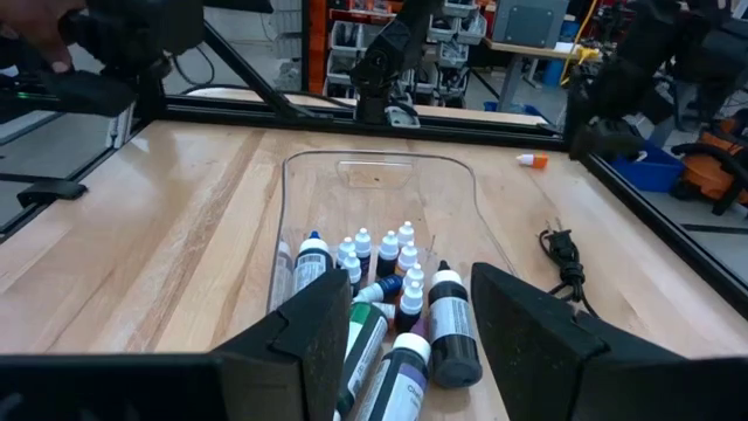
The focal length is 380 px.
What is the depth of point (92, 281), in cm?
31.8
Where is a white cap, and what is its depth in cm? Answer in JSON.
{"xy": [409, 340], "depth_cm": 26.1}
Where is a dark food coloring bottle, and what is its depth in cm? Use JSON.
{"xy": [393, 399], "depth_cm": 22.9}
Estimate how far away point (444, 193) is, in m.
0.504
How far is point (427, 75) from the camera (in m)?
2.196
